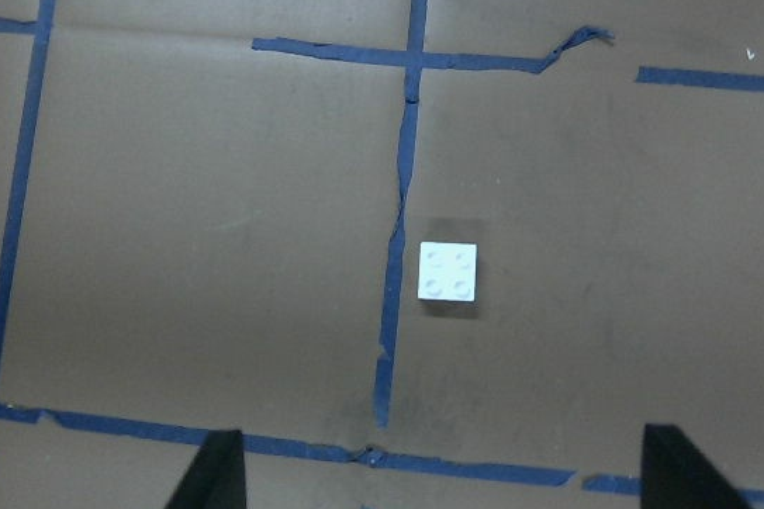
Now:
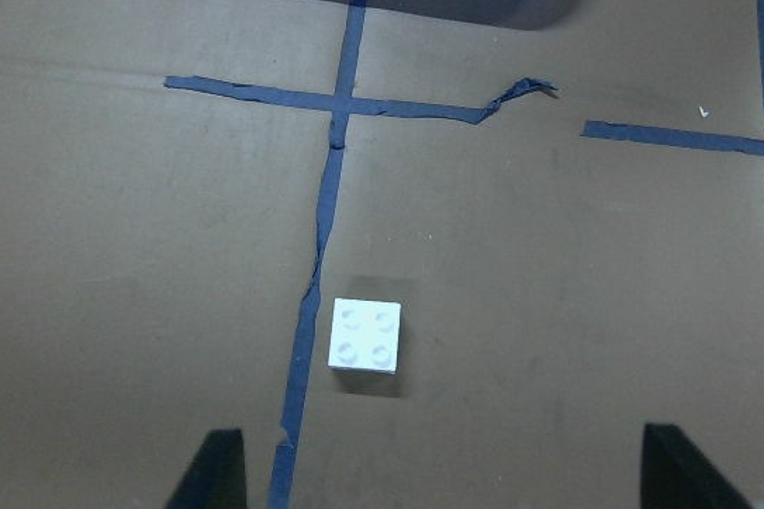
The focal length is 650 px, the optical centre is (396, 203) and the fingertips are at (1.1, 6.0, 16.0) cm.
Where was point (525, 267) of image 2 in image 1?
[582, 206]
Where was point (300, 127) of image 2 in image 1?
[378, 83]
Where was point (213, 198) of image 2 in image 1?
[306, 153]
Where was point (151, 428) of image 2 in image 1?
[274, 348]
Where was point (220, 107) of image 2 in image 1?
[304, 67]
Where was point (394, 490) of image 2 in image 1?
[473, 392]
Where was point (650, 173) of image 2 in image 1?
[697, 115]
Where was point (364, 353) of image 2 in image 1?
[447, 287]
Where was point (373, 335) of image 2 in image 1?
[454, 272]
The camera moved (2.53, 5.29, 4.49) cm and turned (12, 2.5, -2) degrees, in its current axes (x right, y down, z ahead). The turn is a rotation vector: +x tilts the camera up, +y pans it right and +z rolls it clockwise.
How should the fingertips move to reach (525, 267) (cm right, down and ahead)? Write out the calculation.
Match in image 1: (582, 206)
Lens distortion: small
Corrected for the turn = (582, 206) rotated by (-12, -2.5, 2) degrees = (553, 350)
Disparity in y = 350 - 267 = 83 px
Pixels from centre = 350 - 203 = 147 px
Depth = (focal length * move down - pixels from centre * move ahead) / disparity = (650 * 5.29 - 147 * 4.49) / 83 = (3438.5 - 660.03) / 83 = 2778.47 / 83 = 33.5 cm
Right of the camera = (x - centre x) * depth / focal length = (525 - 396) * 33.5 / 650 = 6.6 cm
Down from the camera = (y - centre y) * depth / focal length = (267 - 203) * 33.5 / 650 = 3.3 cm
From the fingertips = (right, down, depth) - fingertips = (6.6, 3.3, 33.5) - (1.1, 6.0, 16.0) = (5.5, -2.7, 17.5) cm
Is that point where the fingertips would close? no
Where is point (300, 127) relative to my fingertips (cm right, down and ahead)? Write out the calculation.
Match in image 1: (378, 83)
Lens distortion: small
Corrected for the turn = (378, 83) rotated by (-12, -2.5, 2) degrees = (352, 219)
Disparity in y = 219 - 127 = 92 px
Pixels from centre = 219 - 203 = 16 px
Depth = (focal length * move down - pixels from centre * move ahead) / disparity = (650 * 5.29 - 16 * 4.49) / 92 = (3438.5 - 71.84) / 92 = 3366.66 / 92 = 36.6 cm
Right of the camera = (x - centre x) * depth / focal length = (300 - 396) * 36.6 / 650 = -5.4 cm
Down from the camera = (y - centre y) * depth / focal length = (127 - 203) * 36.6 / 650 = -4.3 cm
From the fingertips = (right, down, depth) - fingertips = (-5.4, -4.3, 36.6) - (1.1, 6.0, 16.0) = (-6.5, -10.3, 20.6) cm
Is that point where the fingertips would close? no
